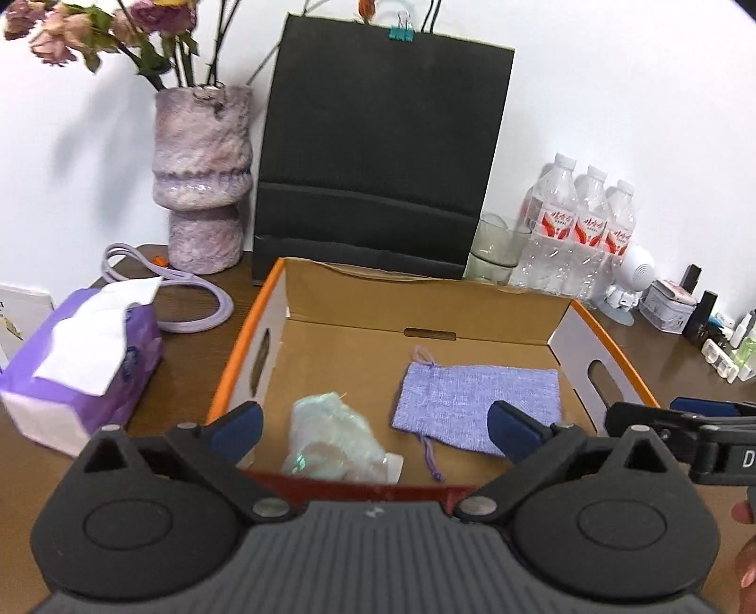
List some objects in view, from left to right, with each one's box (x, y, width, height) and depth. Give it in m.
purple cable: [101, 243, 132, 90], 0.396 m
stone flower vase: [153, 86, 99, 188], 0.330 m
cardboard box: [208, 258, 450, 227], 0.362 m
black paper bag: [253, 15, 261, 266], 0.348 m
clear plastic bag: [282, 392, 105, 91], 0.192 m
purple cable: [412, 345, 33, 137], 0.353 m
clear glass cup: [464, 212, 67, 73], 0.465 m
plastic water bottle: [516, 154, 61, 138], 0.432 m
plastic water bottle: [561, 166, 49, 133], 0.476 m
plastic water bottle: [589, 179, 47, 125], 0.442 m

